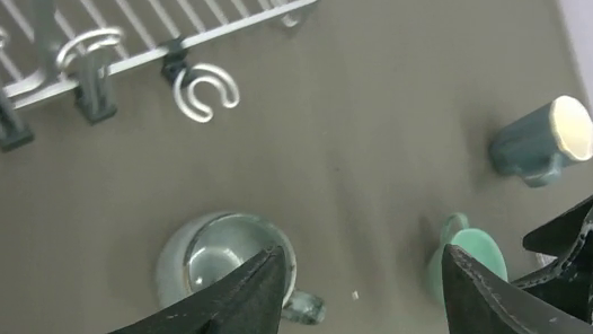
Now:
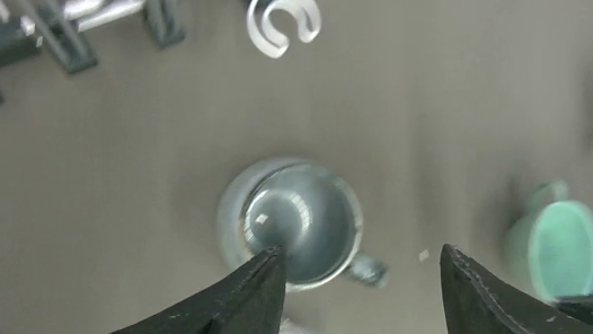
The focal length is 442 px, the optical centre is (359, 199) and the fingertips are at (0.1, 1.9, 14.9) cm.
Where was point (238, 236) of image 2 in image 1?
[183, 283]
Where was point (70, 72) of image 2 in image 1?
[5, 148]
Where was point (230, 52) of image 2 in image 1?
[156, 124]
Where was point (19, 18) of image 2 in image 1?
out of view
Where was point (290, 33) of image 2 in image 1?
[213, 103]
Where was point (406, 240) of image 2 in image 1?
[337, 279]
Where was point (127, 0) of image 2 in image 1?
[61, 83]
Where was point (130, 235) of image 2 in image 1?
[65, 302]
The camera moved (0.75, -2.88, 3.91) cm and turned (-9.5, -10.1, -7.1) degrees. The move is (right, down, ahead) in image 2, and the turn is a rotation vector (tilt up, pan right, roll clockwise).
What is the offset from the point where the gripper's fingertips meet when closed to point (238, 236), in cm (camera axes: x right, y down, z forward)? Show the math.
Same point in image 1: (183, 283)
Lens distortion: small
Without the rotation = (183, 283) rotated by (9.5, 10.1, 7.1) degrees = (266, 190)
Shift in y = 190 - 236 = -46 px
Pixels from centre = 190 - 199 = -9 px
Depth = (focal length * move down - pixels from centre * move ahead) / shift = (442 * (-2.88) - (-9) * 3.91) / (-46) = (-1272.96 - (-35.19)) / (-46) = -1237.77 / (-46) = 26.9 cm
Right of the camera = (x - centre x) * depth / focal length = (238 - 359) * 26.9 / 442 = -7.4 cm
Down from the camera = (y - centre y) * depth / focal length = (236 - 199) * 26.9 / 442 = 2.3 cm
Offset = (right, down, depth) - fingertips = (-7.4, 2.3, 26.9) - (0.1, 1.9, 14.9) = (-7.5, 0.4, 12.0) cm
Would closing now pinch that exact spot? no
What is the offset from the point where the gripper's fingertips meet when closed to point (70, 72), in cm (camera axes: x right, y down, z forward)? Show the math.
Same point in image 1: (5, 148)
Lens distortion: small
Without the rotation = (5, 148) rotated by (9.5, 10.1, 7.1) degrees = (120, 46)
Shift in x = 120 - 70 = 50 px
Pixels from centre = 120 - 359 = -239 px
Depth = (focal length * move right - pixels from centre * move ahead) / shift = (442 * 0.75 - (-239) * 3.91) / 50 = (331.5 - (-934.49)) / 50 = 1265.99 / 50 = 25.3 cm
Right of the camera ≈ -16.8 cm
Down from the camera ≈ -7.4 cm
Offset = (right, down, depth) - fingertips = (-16.8, -7.4, 25.3) - (0.1, 1.9, 14.9) = (-16.9, -9.3, 10.4) cm
Would closing now pinch that exact spot? no
